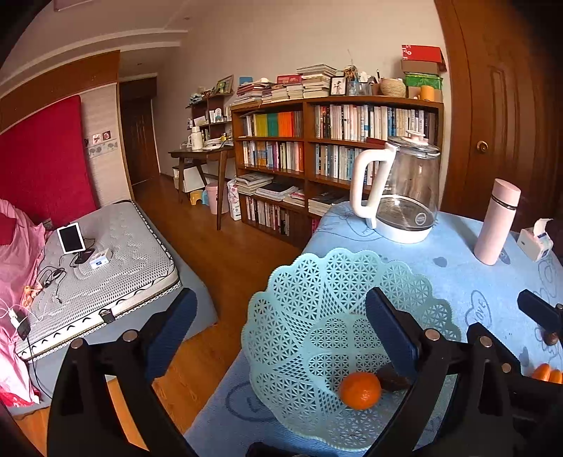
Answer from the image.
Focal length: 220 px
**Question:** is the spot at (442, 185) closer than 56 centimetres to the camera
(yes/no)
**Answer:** no

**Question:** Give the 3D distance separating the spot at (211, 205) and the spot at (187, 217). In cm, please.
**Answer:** 32.5 centimetres

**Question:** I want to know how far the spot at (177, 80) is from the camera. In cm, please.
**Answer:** 279.0 centimetres

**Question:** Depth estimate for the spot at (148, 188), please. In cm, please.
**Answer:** 379.9 centimetres

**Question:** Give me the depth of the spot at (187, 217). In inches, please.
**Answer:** 92.6 inches

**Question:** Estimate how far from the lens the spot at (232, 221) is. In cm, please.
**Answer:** 220.6 centimetres

